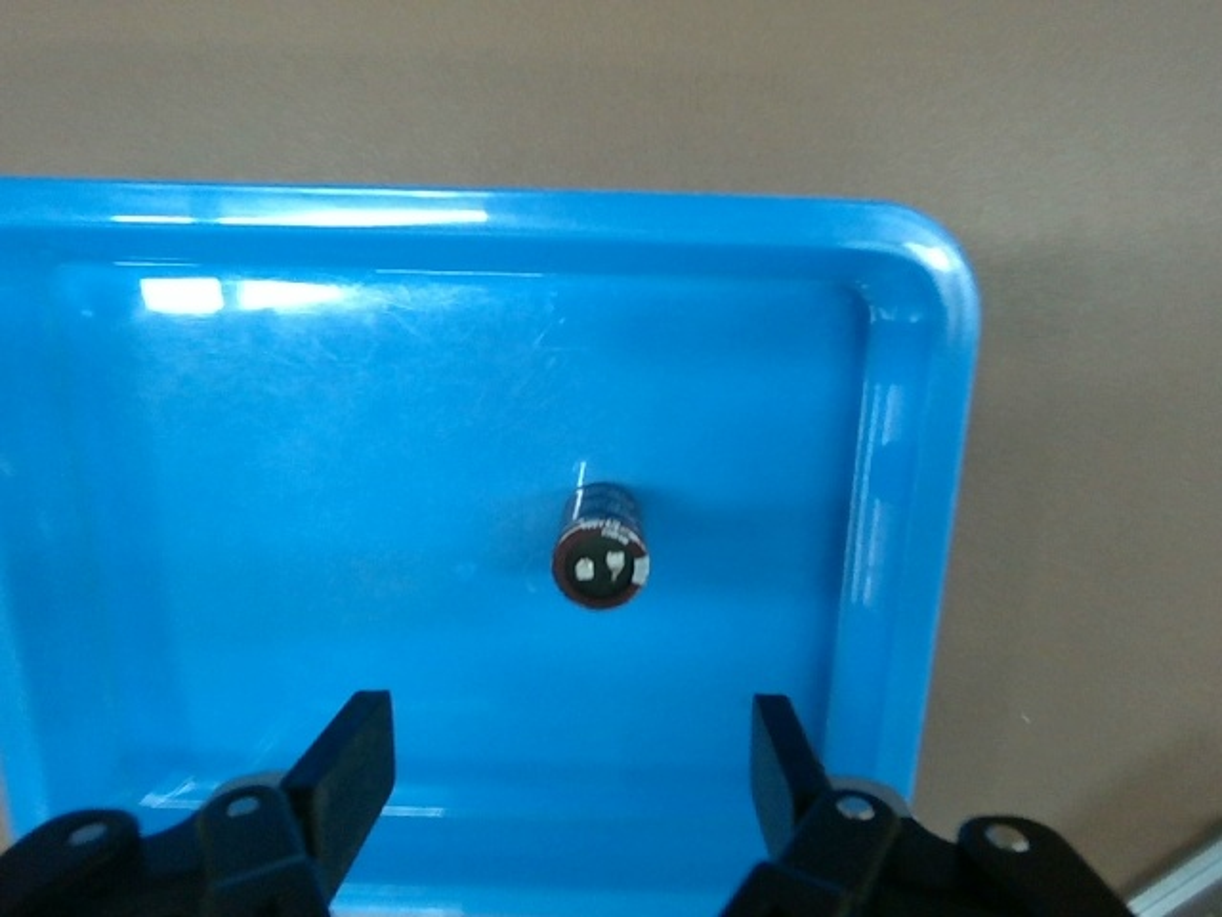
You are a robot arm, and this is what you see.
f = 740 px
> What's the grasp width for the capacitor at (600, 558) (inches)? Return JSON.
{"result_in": 1.1}
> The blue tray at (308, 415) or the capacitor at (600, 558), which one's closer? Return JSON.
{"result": "capacitor"}
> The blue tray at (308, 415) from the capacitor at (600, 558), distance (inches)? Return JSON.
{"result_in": 4.8}
